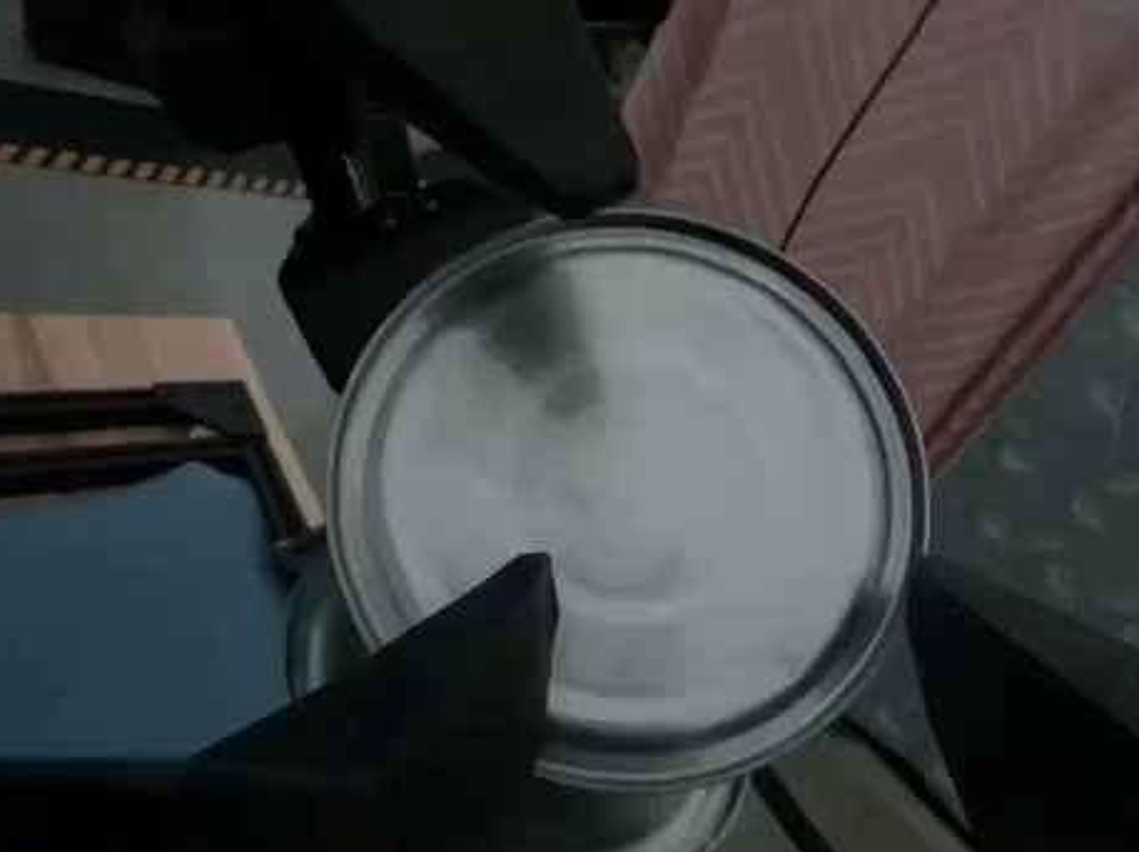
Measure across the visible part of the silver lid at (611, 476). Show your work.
Physical span ≈ 8.4 cm
Edges: (394, 315), (866, 666)
Span in pixels = √((866 - 394)² + (666 - 315)²) = 588 px
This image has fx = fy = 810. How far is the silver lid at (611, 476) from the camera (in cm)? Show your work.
Depth = focal length × physical span / span in pixels = 810 × 8.4 / 588 = 11.6 cm
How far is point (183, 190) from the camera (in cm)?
228.7
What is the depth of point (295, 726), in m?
0.062
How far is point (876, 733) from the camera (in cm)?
171.2
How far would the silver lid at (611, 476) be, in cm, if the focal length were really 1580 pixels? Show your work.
Depth = focal length × physical span / span in pixels = 1580 × 8.4 / 588 = 22.6 cm
